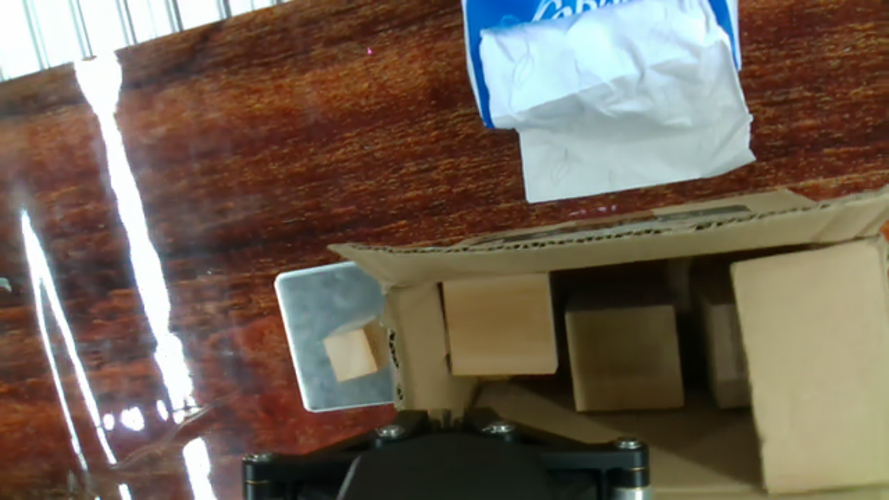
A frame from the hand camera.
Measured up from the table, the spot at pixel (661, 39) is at 5.4 cm.
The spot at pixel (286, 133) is 0.0 cm above the table.
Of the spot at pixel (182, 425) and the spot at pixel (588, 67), the spot at pixel (182, 425) is lower.
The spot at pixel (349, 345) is 4.9 cm above the table.
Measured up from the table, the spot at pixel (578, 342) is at 6.4 cm.
